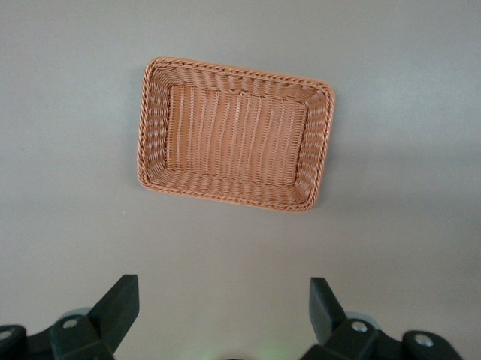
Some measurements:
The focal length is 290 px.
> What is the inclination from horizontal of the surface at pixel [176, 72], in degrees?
65
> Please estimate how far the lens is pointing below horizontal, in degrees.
79
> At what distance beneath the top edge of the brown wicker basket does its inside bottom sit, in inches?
2.2
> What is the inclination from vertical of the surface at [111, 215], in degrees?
90
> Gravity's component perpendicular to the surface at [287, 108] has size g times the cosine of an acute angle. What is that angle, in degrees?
1
